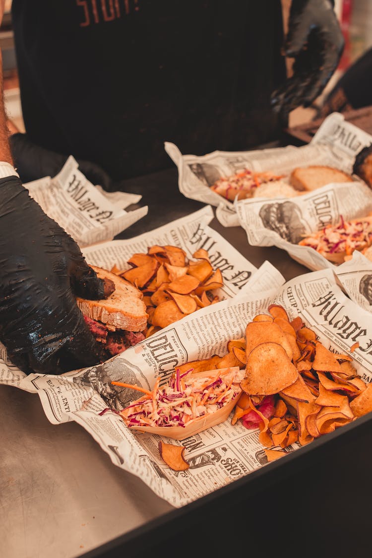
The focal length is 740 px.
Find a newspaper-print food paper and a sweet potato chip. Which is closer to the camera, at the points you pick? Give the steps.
Newspaper-print food paper: at (186, 240), depth: about 90.2 cm
Sweet potato chip: at (268, 370), depth: about 68.2 cm
Compare the depths: 68.2 < 90.2
Answer: sweet potato chip
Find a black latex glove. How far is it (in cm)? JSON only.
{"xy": [49, 162], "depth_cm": 100.2}
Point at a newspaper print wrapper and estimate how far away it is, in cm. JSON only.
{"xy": [85, 205], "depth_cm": 94.9}
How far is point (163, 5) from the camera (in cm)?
97.9
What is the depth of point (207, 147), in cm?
113.2
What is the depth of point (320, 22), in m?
1.023
